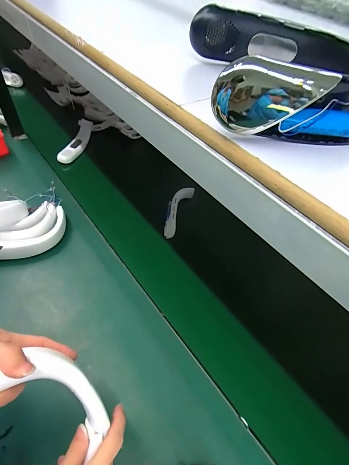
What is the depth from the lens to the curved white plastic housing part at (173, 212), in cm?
75.5
